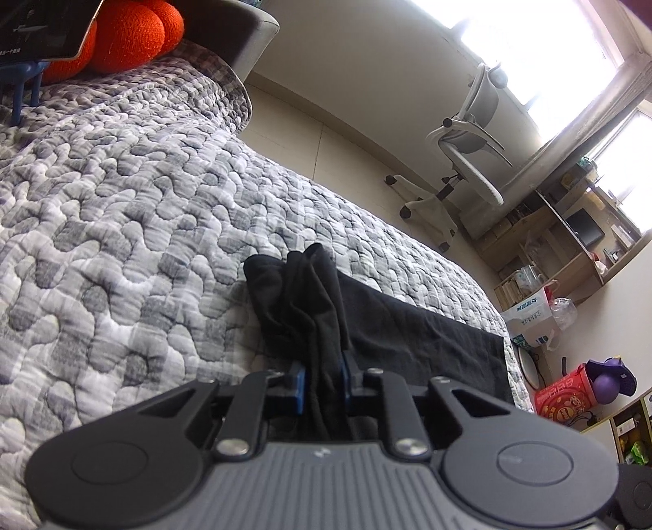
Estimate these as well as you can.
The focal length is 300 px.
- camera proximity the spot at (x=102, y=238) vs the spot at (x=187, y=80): spot at (x=102, y=238)
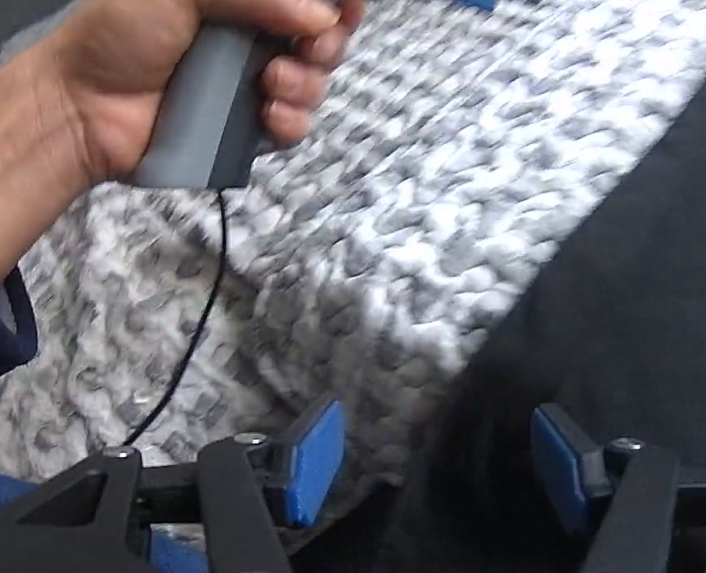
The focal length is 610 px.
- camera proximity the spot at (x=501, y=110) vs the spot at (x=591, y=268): spot at (x=591, y=268)
